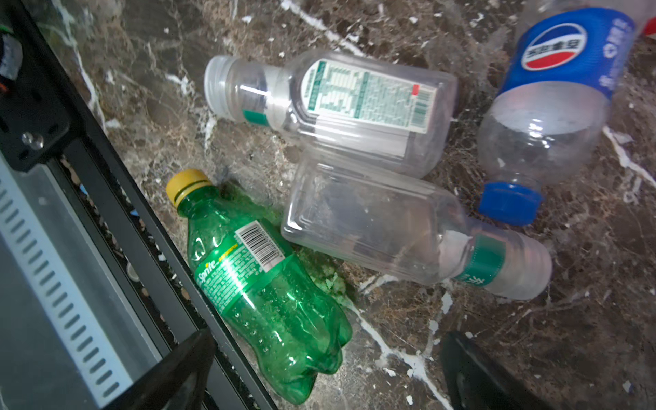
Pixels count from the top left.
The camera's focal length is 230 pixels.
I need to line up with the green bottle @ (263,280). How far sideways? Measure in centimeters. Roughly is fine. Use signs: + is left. 4
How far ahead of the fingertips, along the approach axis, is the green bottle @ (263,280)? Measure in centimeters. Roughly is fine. 4
